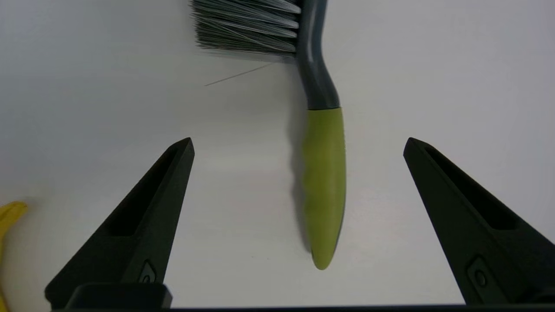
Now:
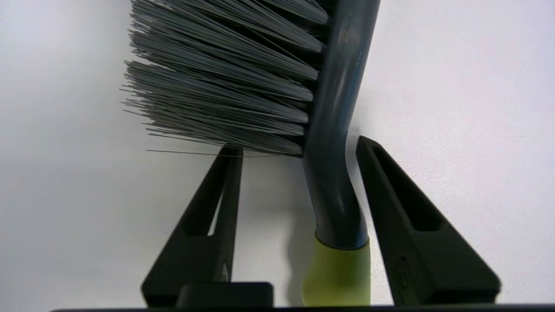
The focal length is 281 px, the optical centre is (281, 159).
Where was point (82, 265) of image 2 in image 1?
[144, 153]
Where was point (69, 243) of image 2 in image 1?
[134, 137]
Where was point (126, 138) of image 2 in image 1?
[171, 57]
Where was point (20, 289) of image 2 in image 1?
[101, 174]
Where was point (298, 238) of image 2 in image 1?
[296, 122]
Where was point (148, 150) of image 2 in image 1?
[187, 64]
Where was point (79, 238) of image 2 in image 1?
[141, 133]
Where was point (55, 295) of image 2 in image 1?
[126, 177]
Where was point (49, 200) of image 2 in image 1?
[117, 106]
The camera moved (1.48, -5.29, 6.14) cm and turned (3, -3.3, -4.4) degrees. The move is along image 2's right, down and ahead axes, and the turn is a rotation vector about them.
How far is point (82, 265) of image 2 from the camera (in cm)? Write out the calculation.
Match in image 1: (144, 153)
Lens distortion: small
Without the rotation = (144, 153) rotated by (-3, 3.3, 4.4) degrees = (164, 158)
Parallax in y = 158 − 265 = -107 px
Pixels from centre = 158 − 159 = -1 px
Depth = (focal length × move down − pixels from centre × move ahead) ÷ parallax = (281 × (-5.29) − (-1) × 6.14) ÷ (-107) = (-1486.49 − (-6.14)) ÷ (-107) = -1480.35 ÷ (-107) = 13.8 cm
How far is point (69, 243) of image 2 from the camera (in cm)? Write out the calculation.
Match in image 1: (134, 137)
Lens distortion: small
Without the rotation = (134, 137) rotated by (-3, 3.3, 4.4) degrees = (156, 142)
Parallax in y = 142 − 243 = -101 px
Pixels from centre = 142 − 159 = -17 px
Depth = (focal length × move down − pixels from centre × move ahead) ÷ parallax = (281 × (-5.29) − (-17) × 6.14) ÷ (-101) = (-1486.49 − (-104.38)) ÷ (-101) = -1382.11 ÷ (-101) = 13.7 cm
